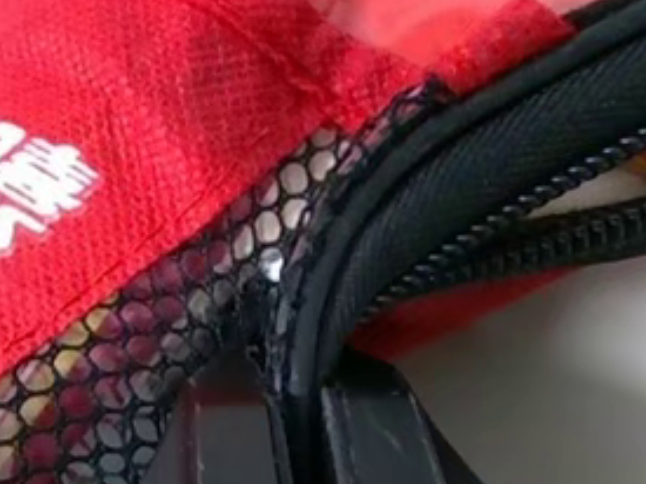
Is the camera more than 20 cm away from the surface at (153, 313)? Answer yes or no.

no

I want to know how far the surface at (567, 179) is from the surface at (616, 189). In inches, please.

0.3 in

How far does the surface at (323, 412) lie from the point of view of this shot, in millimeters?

80 mm

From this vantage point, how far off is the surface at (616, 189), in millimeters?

91 mm

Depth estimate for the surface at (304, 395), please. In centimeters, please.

8.2 cm

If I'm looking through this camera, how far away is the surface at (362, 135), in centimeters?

9.4 cm

